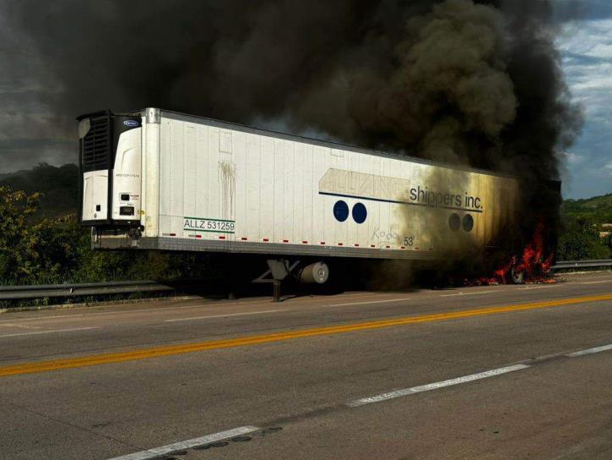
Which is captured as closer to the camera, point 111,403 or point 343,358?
point 111,403

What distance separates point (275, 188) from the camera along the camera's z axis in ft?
52.1

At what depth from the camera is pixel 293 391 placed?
21.7ft

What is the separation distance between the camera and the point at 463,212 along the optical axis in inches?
810

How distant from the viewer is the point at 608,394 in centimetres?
663

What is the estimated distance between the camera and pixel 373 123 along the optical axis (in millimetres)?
28386

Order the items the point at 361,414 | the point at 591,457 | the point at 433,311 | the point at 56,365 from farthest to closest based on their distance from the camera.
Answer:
the point at 433,311 > the point at 56,365 > the point at 361,414 > the point at 591,457

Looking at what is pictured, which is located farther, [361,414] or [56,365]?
[56,365]

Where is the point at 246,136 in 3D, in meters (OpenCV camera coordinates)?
(-1.27, -1.98, 15.33)

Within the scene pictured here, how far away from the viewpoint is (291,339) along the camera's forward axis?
387 inches

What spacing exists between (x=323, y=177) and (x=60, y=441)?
40.4 feet

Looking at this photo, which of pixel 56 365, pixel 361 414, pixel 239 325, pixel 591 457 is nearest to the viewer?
pixel 591 457

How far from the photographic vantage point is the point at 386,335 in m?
10.3

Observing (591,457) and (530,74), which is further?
(530,74)

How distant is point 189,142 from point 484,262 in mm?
11039

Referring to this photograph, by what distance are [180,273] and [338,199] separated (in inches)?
187

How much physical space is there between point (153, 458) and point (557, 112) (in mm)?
25751

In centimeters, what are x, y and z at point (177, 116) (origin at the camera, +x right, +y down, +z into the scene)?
(-252, -224, 1426)

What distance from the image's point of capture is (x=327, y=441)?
5.03 metres

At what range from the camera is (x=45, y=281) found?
56.3 feet

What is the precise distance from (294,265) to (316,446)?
11.8 metres

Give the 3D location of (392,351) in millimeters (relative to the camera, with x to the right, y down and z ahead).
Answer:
(1077, 1499, 8886)

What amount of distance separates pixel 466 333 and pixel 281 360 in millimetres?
3544
